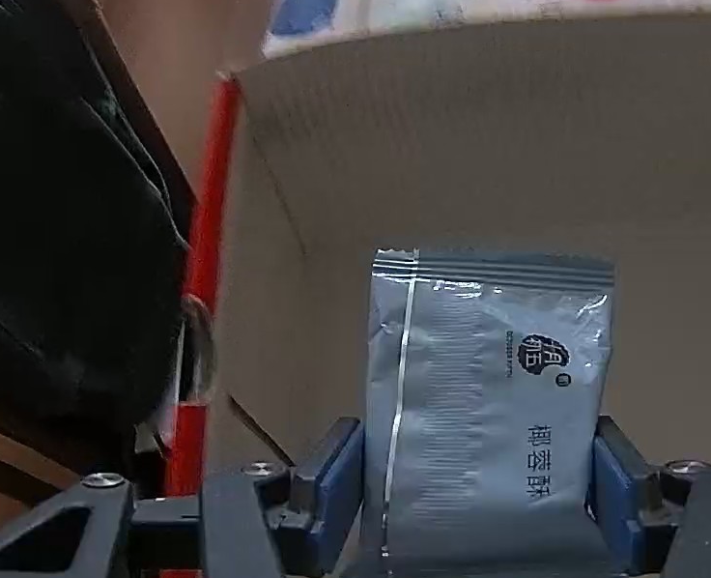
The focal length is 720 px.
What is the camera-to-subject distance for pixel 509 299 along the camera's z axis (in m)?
0.153

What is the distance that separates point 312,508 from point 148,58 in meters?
1.726

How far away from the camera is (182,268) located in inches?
24.66

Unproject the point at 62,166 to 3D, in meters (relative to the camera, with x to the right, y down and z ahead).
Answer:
(-0.224, -0.089, 0.513)

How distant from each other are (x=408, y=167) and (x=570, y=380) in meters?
0.143

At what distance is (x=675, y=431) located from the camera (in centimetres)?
24.3

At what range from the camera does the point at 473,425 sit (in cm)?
14.2

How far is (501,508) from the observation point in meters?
0.135

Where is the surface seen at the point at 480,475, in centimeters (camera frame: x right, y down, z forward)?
(2.4, 3.7, 13.8)

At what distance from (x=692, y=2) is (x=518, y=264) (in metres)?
0.294

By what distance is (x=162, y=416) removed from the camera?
616 mm

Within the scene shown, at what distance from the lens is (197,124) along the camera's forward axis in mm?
1497

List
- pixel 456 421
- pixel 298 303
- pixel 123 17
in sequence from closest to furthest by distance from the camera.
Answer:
pixel 456 421
pixel 298 303
pixel 123 17

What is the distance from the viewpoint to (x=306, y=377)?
0.930 ft

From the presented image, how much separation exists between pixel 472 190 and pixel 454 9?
156 millimetres

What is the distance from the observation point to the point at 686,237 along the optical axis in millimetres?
279

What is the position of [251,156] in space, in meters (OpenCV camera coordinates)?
(-0.036, -0.045, 0.243)

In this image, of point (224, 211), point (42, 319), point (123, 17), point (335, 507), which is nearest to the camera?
point (335, 507)

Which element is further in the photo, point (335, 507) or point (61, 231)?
point (61, 231)

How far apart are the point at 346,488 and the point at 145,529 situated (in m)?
0.045

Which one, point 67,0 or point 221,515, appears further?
point 67,0

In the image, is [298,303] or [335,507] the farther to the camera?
[298,303]

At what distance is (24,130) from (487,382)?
0.452 m
